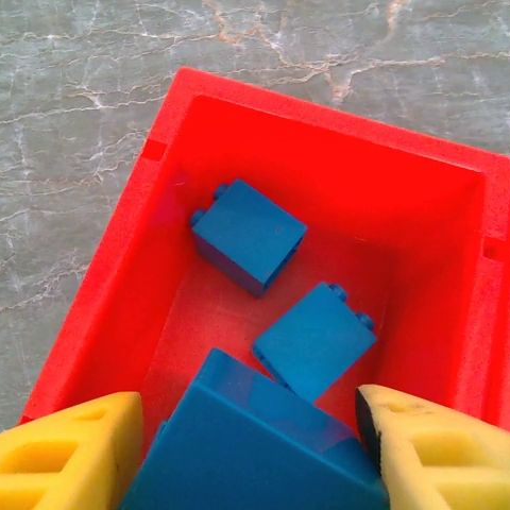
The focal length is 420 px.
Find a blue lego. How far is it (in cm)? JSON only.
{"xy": [242, 445], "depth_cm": 6.9}
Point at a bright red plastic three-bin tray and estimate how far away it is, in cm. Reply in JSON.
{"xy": [442, 236], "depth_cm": 15.7}
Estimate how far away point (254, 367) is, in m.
0.19
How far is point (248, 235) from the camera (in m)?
0.17
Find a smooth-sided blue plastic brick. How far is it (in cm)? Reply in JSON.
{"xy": [315, 342], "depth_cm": 16.2}
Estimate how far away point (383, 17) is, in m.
0.26
